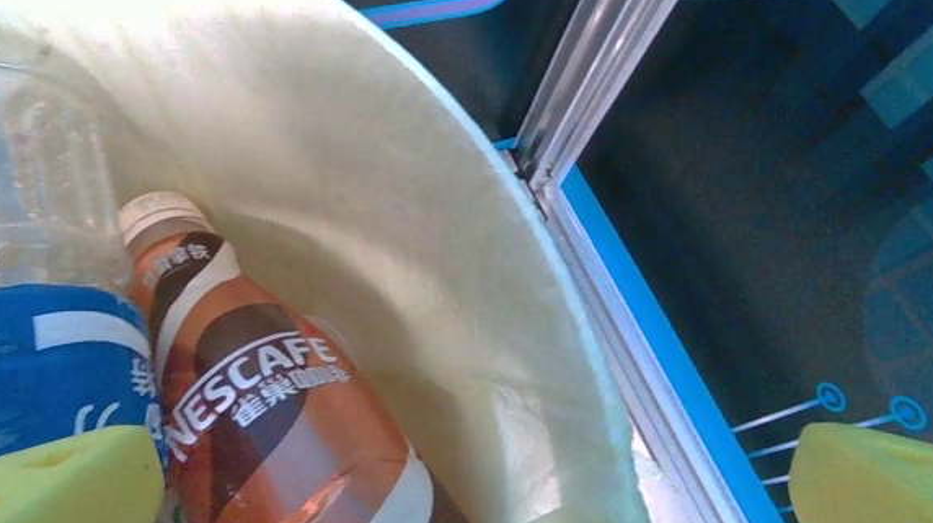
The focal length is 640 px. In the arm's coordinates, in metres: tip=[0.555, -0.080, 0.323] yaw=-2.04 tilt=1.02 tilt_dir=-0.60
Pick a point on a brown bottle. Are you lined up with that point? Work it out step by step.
Brown bottle: pixel (291, 476)
Going straight down, the gripper lands at: (415, 511)
Offset right in the picture ≈ -0.030 m
Offset up in the picture ≈ 0.007 m
Picture right, in the arm's axes = (cos(yaw), sin(yaw)) = (cos(-2.04), sin(-2.04)) = (-0.452, -0.892)
Picture up, in the arm's axes = (-sin(yaw), cos(yaw)) = (0.892, -0.452)
Move = offset right × picture right + offset up × picture up = -0.030 × (-0.452, -0.892) + 0.007 × (0.892, -0.452) = (0.020, 0.024) m
Target = tip + move = (0.555, -0.080) + (0.020, 0.024) = (0.575, -0.056) m
Distance to move = √(0.020² + 0.024²) = 0.031 m
Lined up (within 0.02 m)? 0.031 ≥ 0.02, so no
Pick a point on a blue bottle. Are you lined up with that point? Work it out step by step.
Blue bottle: pixel (22, 362)
Going straight down, the gripper lands at: (415, 511)
Offset right in the picture ≈ -0.086 m
Offset up in the picture ≈ 0.024 m
Picture right, in the arm's axes = (cos(yaw), sin(yaw)) = (cos(-2.04), sin(-2.04)) = (-0.452, -0.892)
Picture up, in the arm's axes = (-sin(yaw), cos(yaw)) = (0.892, -0.452)
Move = offset right × picture right + offset up × picture up = -0.086 × (-0.452, -0.892) + 0.024 × (0.892, -0.452) = (0.060, 0.066) m
Target = tip + move = (0.555, -0.080) + (0.060, 0.066) = (0.615, -0.014) m
Distance to move = √(0.060² + 0.066²) = 0.089 m
Lined up (within 0.02 m)? 0.089 ≥ 0.02, so no
